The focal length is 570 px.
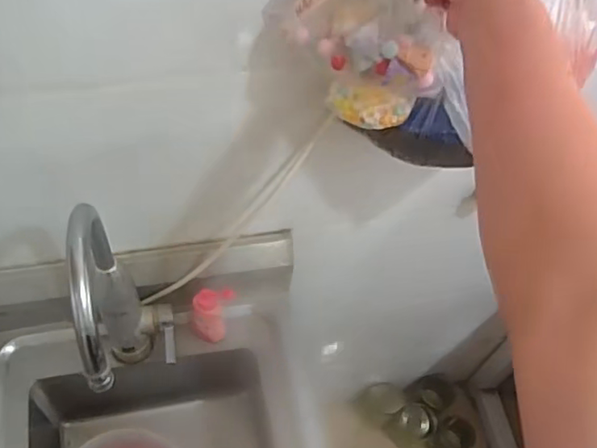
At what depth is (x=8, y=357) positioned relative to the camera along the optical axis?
0.843 metres

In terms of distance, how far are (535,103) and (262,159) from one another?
1.337ft

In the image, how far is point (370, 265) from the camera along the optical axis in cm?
161.5

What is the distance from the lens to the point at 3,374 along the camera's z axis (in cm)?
83.0

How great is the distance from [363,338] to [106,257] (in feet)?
3.557

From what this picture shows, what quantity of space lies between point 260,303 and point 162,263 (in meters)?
0.181

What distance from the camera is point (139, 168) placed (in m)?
0.734

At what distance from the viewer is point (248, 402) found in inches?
40.40

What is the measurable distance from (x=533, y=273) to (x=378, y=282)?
4.134ft

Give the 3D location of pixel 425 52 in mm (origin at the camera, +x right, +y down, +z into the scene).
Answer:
(111, -148, 554)

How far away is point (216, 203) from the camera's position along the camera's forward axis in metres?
0.798

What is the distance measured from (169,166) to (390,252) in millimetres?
978

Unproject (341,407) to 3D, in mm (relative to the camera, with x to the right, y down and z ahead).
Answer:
(123, 537, 1629)

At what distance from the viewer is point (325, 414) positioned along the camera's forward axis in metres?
1.610

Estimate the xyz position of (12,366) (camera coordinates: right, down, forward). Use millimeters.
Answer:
(-446, 221, 840)

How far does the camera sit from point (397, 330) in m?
1.625

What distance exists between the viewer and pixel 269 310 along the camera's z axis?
92.9 cm

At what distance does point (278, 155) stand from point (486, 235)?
0.381 meters
